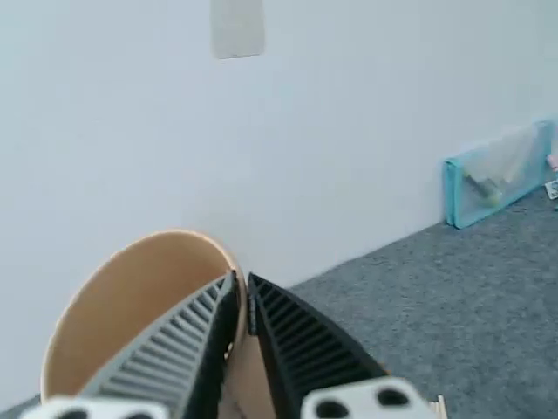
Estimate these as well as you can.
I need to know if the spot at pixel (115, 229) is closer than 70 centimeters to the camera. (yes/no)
yes

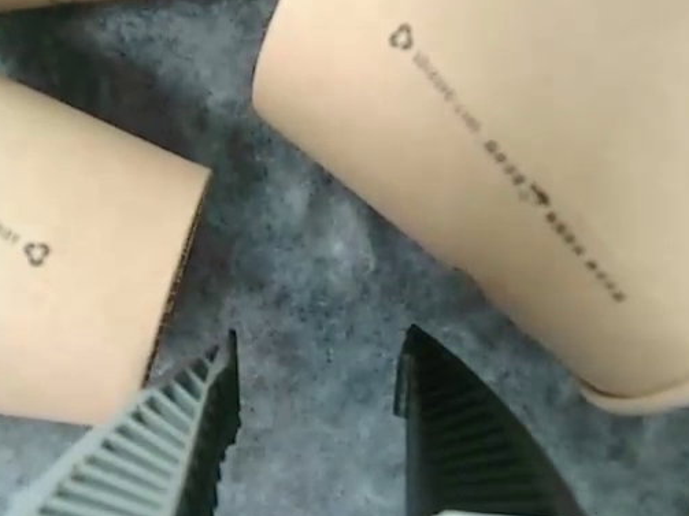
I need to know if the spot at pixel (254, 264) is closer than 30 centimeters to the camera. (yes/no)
yes

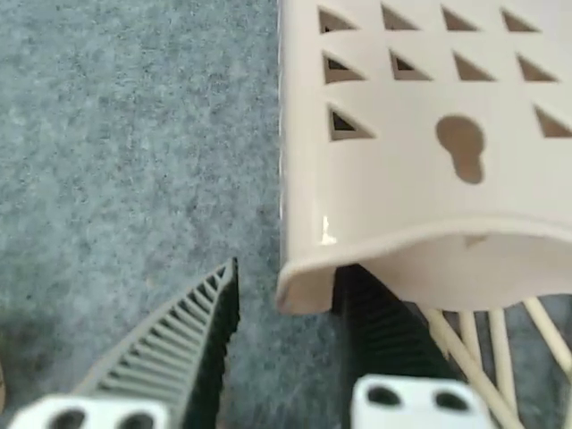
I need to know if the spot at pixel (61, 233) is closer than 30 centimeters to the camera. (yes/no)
yes

